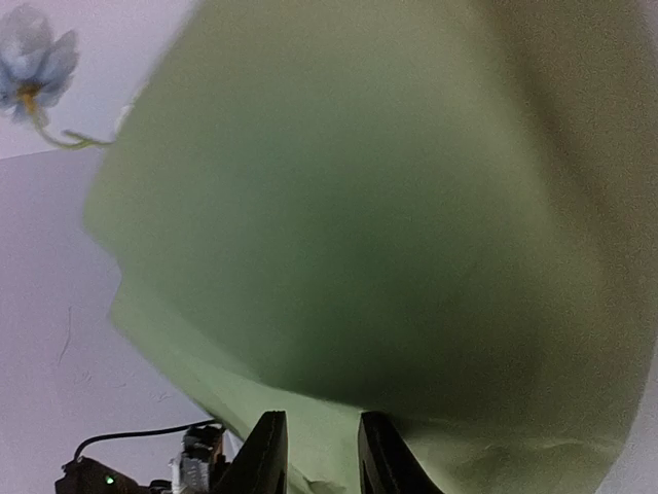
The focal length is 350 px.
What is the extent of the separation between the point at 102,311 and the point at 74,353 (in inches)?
4.02

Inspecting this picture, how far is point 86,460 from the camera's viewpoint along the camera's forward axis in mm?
219

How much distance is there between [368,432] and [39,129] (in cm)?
68.8

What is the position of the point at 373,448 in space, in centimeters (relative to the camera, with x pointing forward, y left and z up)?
(7.7, -1.3, -4.9)

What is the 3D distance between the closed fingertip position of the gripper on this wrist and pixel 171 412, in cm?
65.7

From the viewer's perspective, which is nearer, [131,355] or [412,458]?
[412,458]

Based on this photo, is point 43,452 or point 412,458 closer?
point 412,458

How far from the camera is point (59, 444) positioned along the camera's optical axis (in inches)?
18.92

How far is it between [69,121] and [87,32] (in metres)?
0.238

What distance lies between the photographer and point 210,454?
0.211 meters

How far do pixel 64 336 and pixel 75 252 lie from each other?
0.161 meters

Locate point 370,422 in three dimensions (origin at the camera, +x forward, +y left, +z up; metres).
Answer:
(0.085, -0.013, -0.046)

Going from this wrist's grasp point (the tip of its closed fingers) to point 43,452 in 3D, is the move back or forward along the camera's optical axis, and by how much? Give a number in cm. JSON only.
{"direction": "forward", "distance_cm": 36.5}

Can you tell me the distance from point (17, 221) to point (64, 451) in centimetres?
45.5

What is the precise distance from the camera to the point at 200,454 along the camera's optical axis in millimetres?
210

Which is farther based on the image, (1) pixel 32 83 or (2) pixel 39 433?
(2) pixel 39 433

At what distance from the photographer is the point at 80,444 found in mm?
503

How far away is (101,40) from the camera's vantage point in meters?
0.334

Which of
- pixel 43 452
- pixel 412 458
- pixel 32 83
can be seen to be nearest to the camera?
pixel 412 458

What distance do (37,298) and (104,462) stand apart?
342 millimetres

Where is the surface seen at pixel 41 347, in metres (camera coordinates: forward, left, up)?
(0.504, 0.526, -0.188)

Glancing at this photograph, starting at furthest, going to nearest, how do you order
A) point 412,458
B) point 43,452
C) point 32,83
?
1. point 43,452
2. point 32,83
3. point 412,458

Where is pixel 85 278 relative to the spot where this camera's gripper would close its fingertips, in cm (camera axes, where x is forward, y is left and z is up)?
(47.7, 45.0, -0.7)

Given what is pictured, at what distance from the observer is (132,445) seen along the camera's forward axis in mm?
554

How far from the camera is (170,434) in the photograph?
1.958ft

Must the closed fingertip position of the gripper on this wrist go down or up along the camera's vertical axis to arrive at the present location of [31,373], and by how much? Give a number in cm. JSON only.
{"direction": "down", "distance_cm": 18.6}

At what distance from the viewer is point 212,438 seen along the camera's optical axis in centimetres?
21.8
